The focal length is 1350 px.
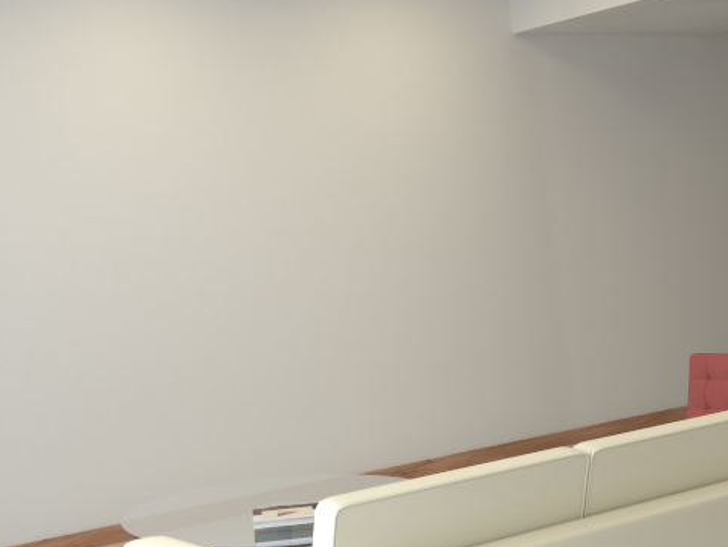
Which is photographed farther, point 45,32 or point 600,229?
point 600,229

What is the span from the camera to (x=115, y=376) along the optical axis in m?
7.32

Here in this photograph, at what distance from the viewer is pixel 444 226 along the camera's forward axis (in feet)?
28.3

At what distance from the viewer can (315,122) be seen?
808 cm

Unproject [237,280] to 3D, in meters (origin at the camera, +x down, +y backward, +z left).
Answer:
(0.04, -7.76, 0.73)

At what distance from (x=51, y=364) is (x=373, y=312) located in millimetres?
2064

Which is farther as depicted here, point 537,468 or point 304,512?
point 304,512

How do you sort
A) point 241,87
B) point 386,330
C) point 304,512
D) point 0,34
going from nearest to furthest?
point 304,512 → point 0,34 → point 241,87 → point 386,330

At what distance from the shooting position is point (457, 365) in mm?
8633

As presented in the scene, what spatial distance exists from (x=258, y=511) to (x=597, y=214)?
461 cm

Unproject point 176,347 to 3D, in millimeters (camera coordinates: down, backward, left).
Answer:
(406, -7531, 1039)

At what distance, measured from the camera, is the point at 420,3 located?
8.55 meters

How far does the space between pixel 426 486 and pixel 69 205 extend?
4.44 meters

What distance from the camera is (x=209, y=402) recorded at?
301 inches

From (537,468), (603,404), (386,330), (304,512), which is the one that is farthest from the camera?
(603,404)

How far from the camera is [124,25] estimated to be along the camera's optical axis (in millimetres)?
7390

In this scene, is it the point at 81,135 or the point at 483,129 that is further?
the point at 483,129

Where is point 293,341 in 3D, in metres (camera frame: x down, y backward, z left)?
(0.39, -7.96, 0.41)

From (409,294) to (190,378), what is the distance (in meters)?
1.59

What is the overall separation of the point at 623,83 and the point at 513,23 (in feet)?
3.53

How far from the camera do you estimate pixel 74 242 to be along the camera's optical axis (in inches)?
284

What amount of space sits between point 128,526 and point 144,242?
7.09ft

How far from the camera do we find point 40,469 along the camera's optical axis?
7080 mm
